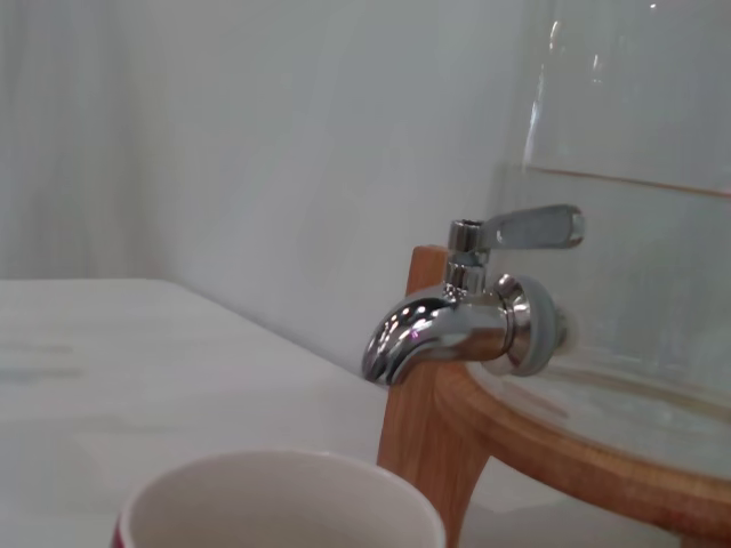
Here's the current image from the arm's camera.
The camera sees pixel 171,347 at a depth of 55.0 centimetres.
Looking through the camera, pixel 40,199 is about 108.0 centimetres away.
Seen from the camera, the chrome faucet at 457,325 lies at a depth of 21.3 centimetres.
